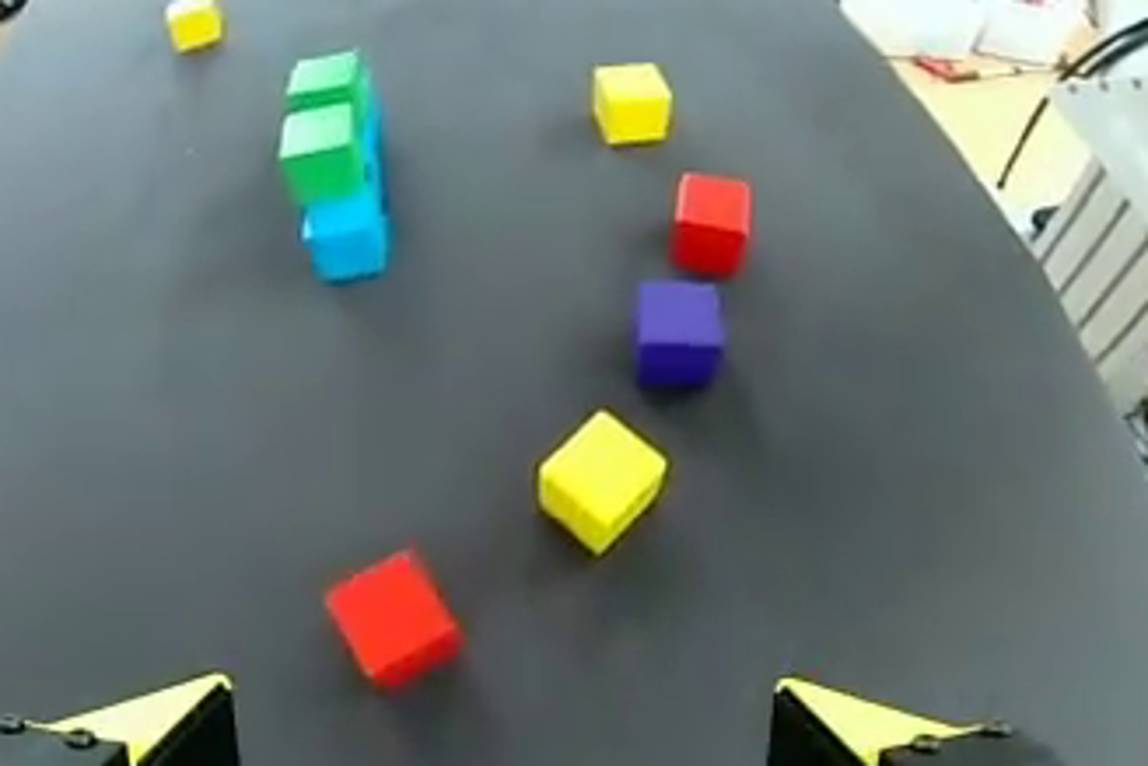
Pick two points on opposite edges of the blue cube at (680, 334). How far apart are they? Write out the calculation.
Real span ≈ 3.9 cm
Edge pixels: (680, 285), (680, 386)
Span in pixels = 386 − 285 = 101 px
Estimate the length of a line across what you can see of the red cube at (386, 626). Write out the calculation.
Real span ≈ 3.1 cm
Edge pixels: (351, 646), (440, 596)
Span in pixels = √((440 − 351)² + (646 − 596)²) = 102 px
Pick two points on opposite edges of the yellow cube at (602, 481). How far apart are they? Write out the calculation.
Real span ≈ 3.5 cm
Edge pixels: (564, 443), (638, 517)
Span in pixels = √((638 − 564)² + (517 − 443)²) = 105 px
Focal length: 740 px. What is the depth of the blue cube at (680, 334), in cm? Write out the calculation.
Depth = focal length × real span / span in pixels = 740 × 3.9 / 101 = 28.6 cm
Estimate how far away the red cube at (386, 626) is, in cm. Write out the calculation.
Depth = focal length × real span / span in pixels = 740 × 3.1 / 102 = 22.5 cm
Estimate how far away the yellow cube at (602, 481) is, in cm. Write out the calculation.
Depth = focal length × real span / span in pixels = 740 × 3.5 / 105 = 24.7 cm
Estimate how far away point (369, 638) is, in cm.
21.5
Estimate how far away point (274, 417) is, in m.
0.289
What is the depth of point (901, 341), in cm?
29.1
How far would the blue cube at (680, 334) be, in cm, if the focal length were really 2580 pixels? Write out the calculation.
Depth = focal length × real span / span in pixels = 2580 × 3.9 / 101 = 99.6 cm
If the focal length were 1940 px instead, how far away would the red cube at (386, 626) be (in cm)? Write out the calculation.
Depth = focal length × real span / span in pixels = 1940 × 3.1 / 102 = 59.0 cm
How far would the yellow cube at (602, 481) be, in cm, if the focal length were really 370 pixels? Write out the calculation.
Depth = focal length × real span / span in pixels = 370 × 3.5 / 105 = 12.3 cm
